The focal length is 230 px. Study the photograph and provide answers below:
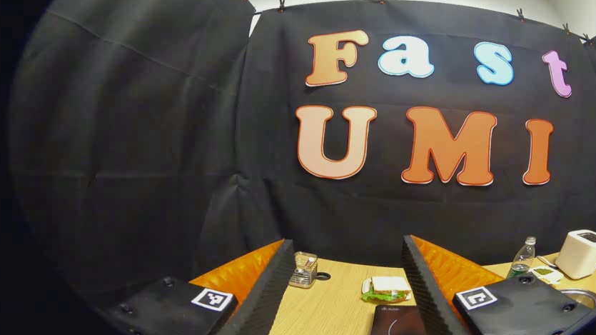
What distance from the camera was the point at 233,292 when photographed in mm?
89

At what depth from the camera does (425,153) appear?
0.693 metres

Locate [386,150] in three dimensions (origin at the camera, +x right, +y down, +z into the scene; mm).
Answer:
(309, -64, 755)

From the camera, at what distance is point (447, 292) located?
6.9cm

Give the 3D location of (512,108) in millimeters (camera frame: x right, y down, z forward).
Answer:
(798, -229, 545)

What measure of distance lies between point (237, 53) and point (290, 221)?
859mm

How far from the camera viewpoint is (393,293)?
47.7cm

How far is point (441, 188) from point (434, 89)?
0.414m

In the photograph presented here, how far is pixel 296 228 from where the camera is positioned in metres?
0.928

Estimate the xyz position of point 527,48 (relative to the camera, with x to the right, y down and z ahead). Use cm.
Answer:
(98.1, -57.0, 46.8)

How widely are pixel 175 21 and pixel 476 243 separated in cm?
136.3

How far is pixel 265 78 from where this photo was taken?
3.155 feet

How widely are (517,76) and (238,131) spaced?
1.222 meters

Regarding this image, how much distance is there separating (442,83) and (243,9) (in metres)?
0.990

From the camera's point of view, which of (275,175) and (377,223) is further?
(275,175)

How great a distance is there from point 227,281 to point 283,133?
0.874 m

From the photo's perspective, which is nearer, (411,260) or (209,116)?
(411,260)

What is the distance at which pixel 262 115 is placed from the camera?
968 millimetres

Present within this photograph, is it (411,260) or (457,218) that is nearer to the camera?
(411,260)

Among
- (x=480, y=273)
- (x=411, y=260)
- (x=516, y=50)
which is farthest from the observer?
(x=516, y=50)

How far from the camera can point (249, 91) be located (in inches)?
37.54

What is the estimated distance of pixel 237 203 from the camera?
0.941m

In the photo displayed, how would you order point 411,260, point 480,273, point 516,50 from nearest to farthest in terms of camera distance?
1. point 480,273
2. point 411,260
3. point 516,50
